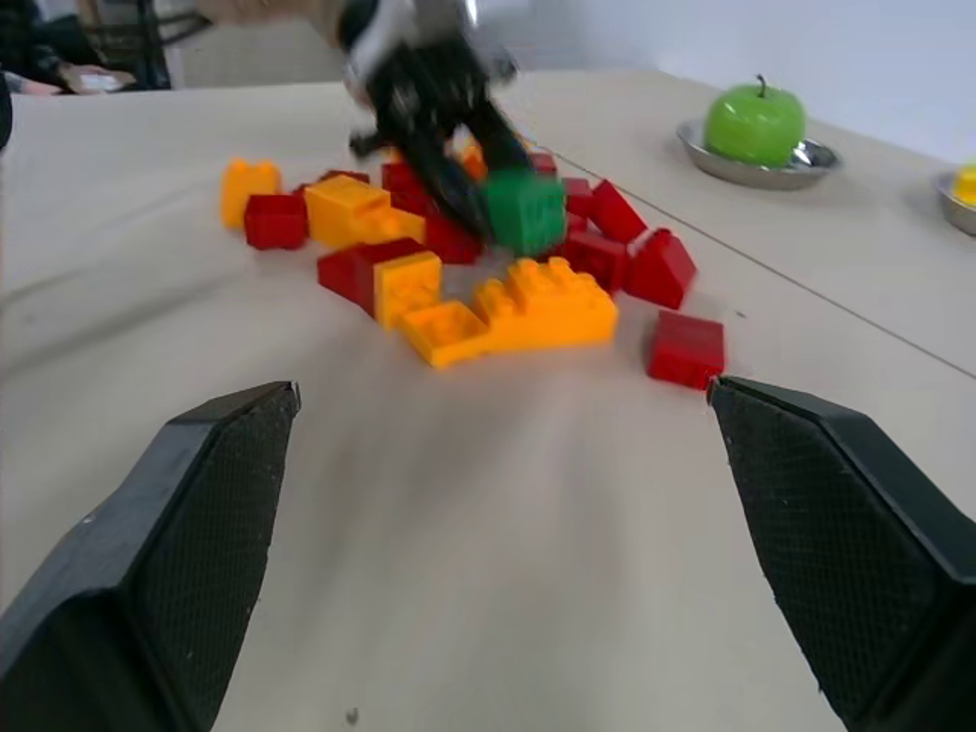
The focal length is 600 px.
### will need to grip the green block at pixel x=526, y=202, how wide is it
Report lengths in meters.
0.038

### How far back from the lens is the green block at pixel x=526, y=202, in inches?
11.4

